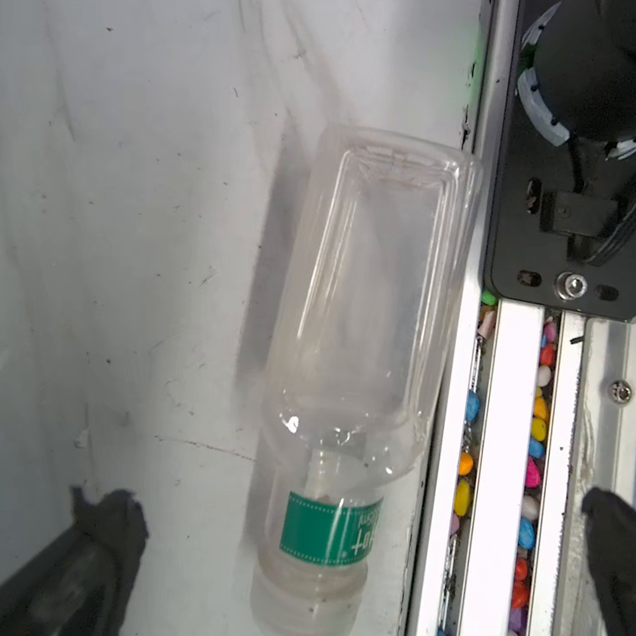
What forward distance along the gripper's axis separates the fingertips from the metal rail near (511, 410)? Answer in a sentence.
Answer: Moving straight along its axis, the tool tip reaches the level of the metal rail near (511, 410) after 88 millimetres.
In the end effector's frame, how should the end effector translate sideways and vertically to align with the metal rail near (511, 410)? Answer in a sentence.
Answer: The in-plane displacement from the gripper axis to the metal rail near (511, 410) amounts to 64 millimetres right and 56 millimetres down.
